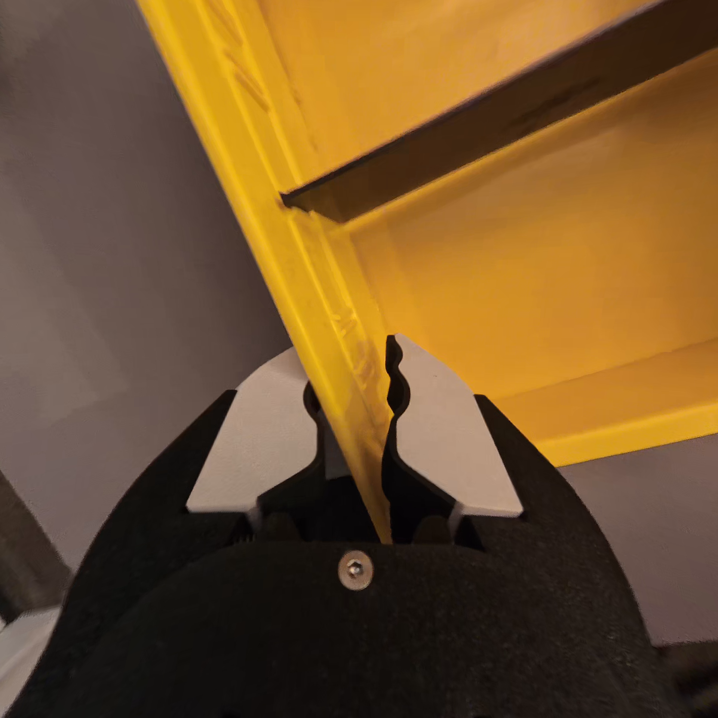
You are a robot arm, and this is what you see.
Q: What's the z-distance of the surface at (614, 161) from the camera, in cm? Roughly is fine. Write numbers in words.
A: fifteen centimetres
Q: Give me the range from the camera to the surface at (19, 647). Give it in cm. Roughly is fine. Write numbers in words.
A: one hundred forty-one centimetres
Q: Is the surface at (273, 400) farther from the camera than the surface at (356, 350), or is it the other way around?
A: the surface at (356, 350)
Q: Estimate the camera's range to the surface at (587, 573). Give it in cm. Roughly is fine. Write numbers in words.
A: five centimetres
